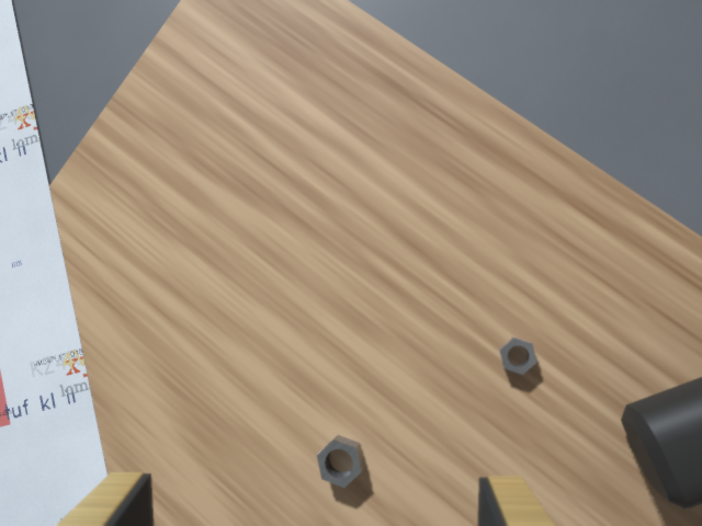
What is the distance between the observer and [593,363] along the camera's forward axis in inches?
6.95

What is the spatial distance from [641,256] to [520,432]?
6.4 cm

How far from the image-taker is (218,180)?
203 mm

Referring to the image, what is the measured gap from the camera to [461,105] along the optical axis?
0.619 ft

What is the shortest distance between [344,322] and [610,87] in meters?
0.110

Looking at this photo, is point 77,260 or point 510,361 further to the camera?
point 77,260

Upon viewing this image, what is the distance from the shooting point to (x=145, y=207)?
20.7cm

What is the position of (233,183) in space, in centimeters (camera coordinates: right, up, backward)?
(-4.0, 2.7, -20.2)

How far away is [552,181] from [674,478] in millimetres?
88

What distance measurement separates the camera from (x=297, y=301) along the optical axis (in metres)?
0.195

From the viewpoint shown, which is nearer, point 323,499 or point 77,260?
point 323,499

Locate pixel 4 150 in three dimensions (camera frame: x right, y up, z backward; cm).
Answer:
(-12.8, 4.2, -21.9)

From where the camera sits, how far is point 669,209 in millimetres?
176

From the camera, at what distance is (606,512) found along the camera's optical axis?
0.173m

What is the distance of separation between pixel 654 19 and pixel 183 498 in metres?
0.214

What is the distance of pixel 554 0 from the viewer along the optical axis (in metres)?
0.186
